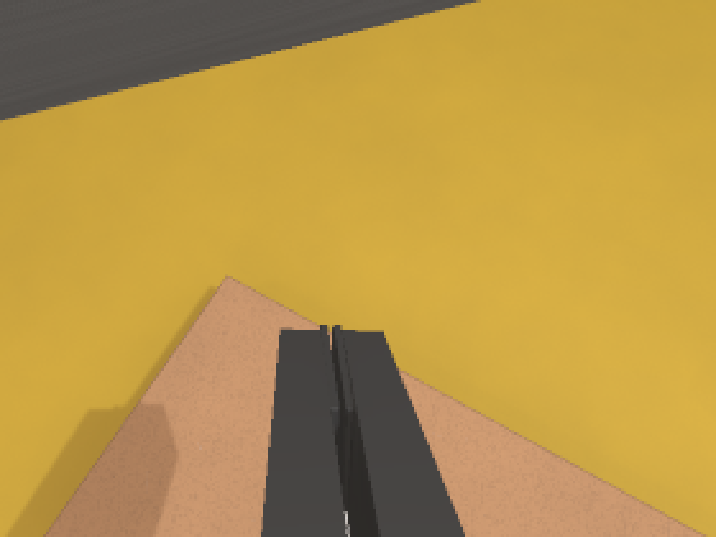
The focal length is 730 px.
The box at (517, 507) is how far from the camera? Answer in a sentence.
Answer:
I'd say 22.7 cm.
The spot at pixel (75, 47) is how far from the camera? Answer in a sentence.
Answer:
I'd say 34.4 cm.
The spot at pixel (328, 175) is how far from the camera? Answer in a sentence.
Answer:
I'd say 30.1 cm.
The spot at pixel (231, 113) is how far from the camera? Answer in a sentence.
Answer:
I'd say 31.5 cm.
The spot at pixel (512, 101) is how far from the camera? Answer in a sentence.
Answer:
I'd say 32.2 cm.
